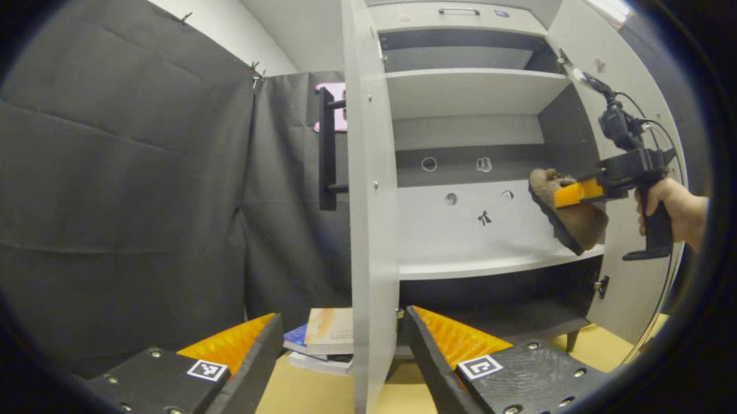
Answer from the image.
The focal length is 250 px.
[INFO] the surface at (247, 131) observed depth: 946 mm
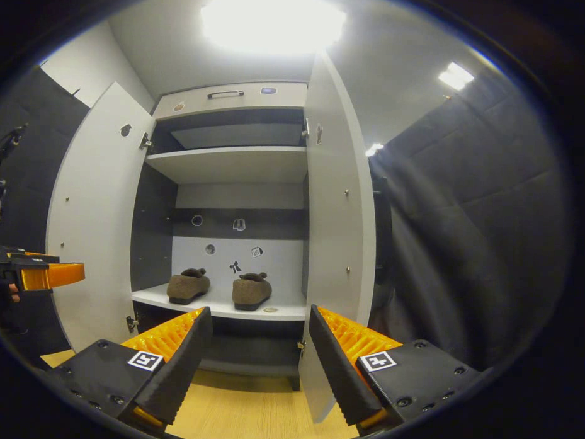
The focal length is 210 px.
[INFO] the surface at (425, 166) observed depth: 898 mm
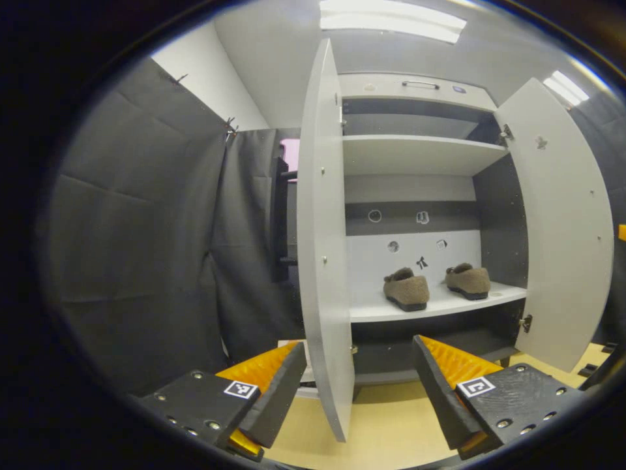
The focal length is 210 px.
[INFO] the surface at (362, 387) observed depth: 448 mm
